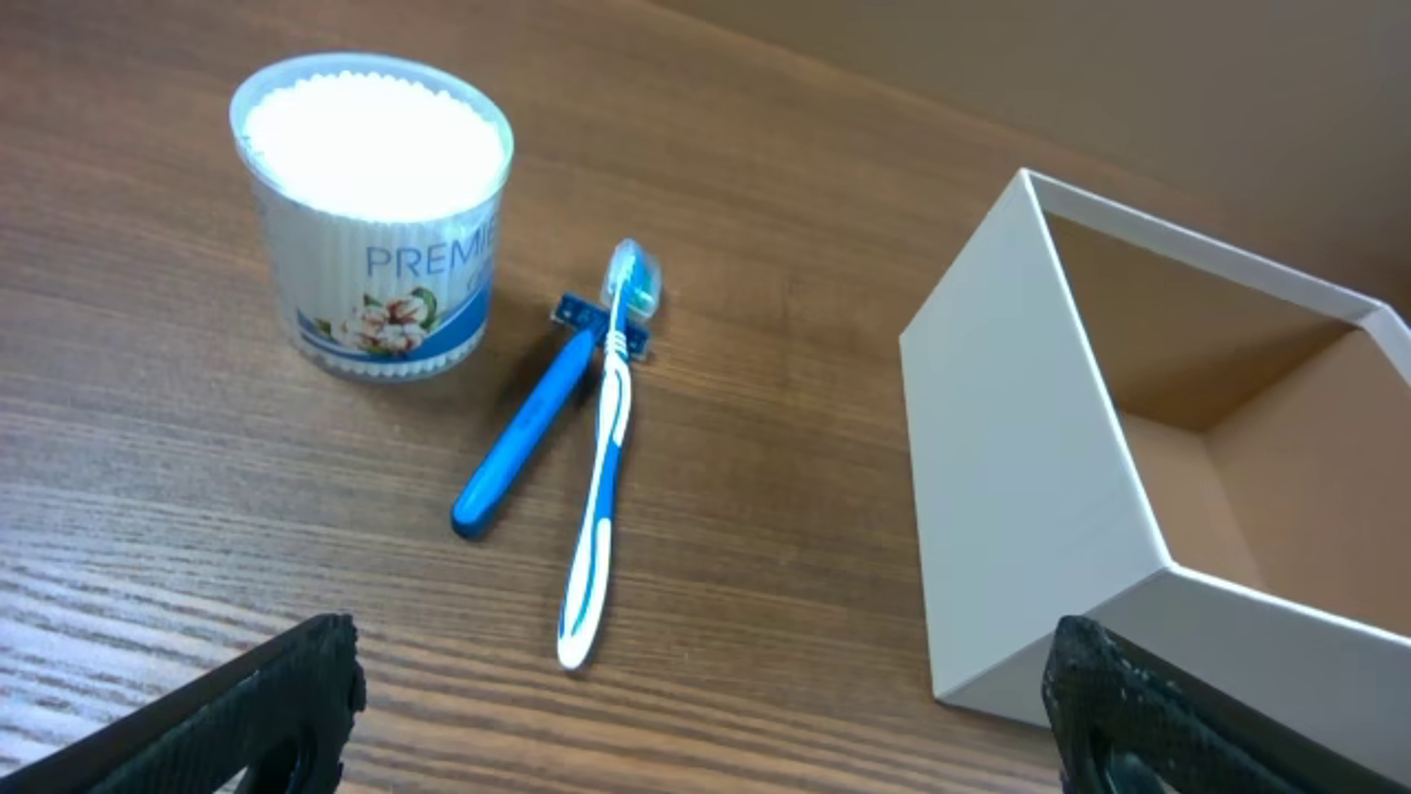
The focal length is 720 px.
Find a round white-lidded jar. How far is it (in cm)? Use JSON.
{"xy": [378, 210], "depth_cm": 20.7}
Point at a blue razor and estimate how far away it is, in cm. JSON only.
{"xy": [530, 424], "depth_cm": 24.9}
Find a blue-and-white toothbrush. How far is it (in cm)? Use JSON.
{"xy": [600, 477], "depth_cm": 24.7}
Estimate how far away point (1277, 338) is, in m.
0.34
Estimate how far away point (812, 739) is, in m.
0.22
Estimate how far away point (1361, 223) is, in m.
0.64
